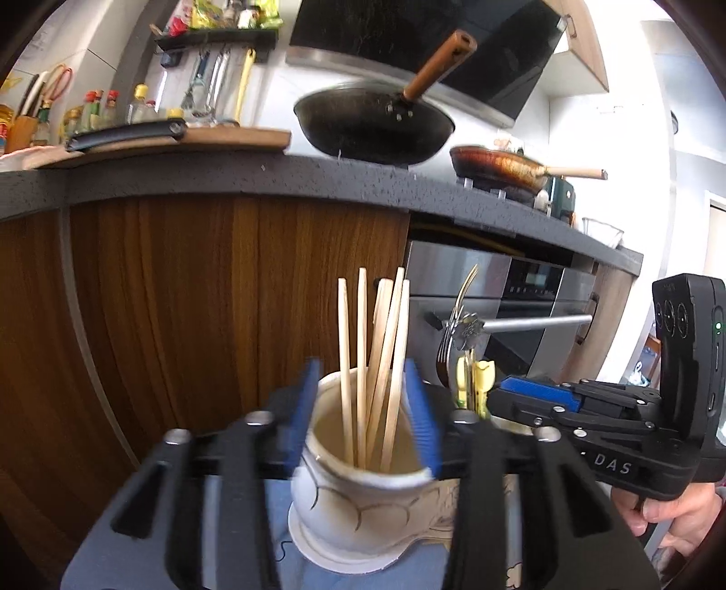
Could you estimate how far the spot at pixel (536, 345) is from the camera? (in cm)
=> 54.3 centimeters
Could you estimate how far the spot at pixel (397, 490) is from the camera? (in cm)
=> 9.3 centimeters
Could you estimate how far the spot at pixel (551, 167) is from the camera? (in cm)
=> 54.4 centimeters
